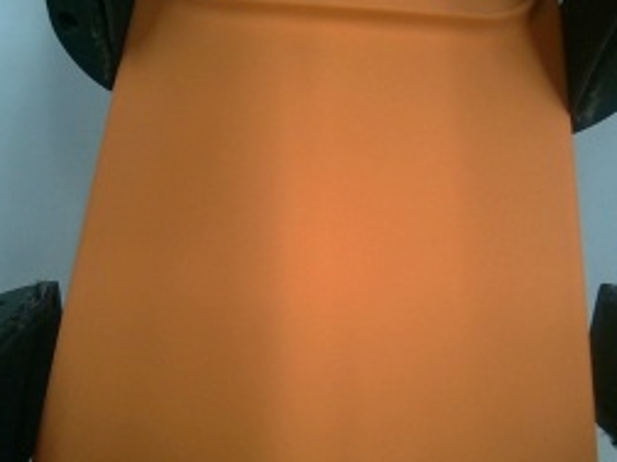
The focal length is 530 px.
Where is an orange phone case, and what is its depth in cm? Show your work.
Location: (321, 404)
Edge pixels: (77, 266), (581, 266)
Size in pixels = 581 - 77 = 504 px
Real size ~ 7.4 cm
Depth = focal length * real size / size in pixels = 530 * 7.4 / 504 = 7.8 cm
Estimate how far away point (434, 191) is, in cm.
8.3
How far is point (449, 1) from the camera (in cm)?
9.0
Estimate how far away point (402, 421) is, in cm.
7.3
